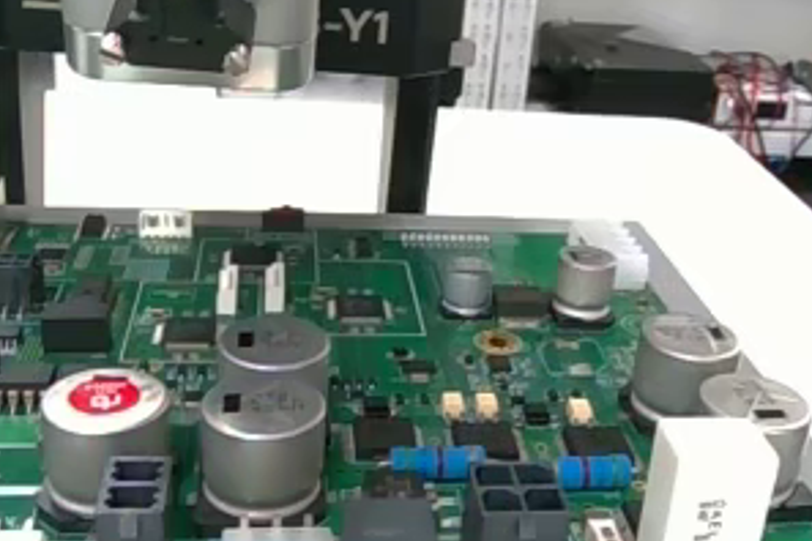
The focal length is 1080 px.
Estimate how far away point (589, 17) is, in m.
2.892
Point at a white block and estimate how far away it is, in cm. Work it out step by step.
Position in the image: (709, 498)
Endpoints: (643, 505), (764, 527)
Span in pixels = √((764 − 643)² + (527 − 505)²) = 123 px
True span ≈ 1.6 cm
Depth = focal length × true span / span in pixels = 1080 × 1.6 / 123 = 14.0 cm
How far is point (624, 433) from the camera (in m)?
0.187
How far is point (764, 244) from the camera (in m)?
0.688
